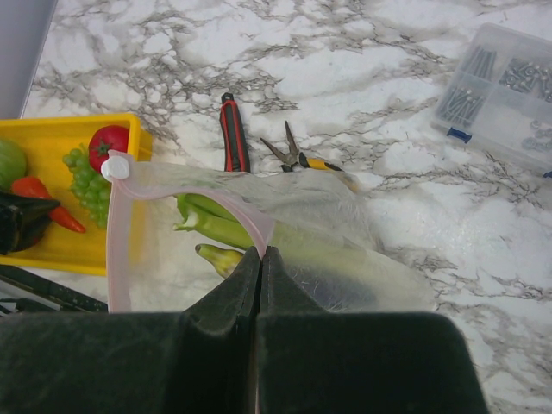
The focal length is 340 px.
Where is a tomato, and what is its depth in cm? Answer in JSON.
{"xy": [112, 137], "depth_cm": 51.6}
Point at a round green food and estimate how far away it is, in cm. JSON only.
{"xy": [12, 155], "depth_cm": 59.0}
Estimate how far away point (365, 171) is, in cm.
46.9
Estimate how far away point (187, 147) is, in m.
0.55
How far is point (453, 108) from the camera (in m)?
0.41
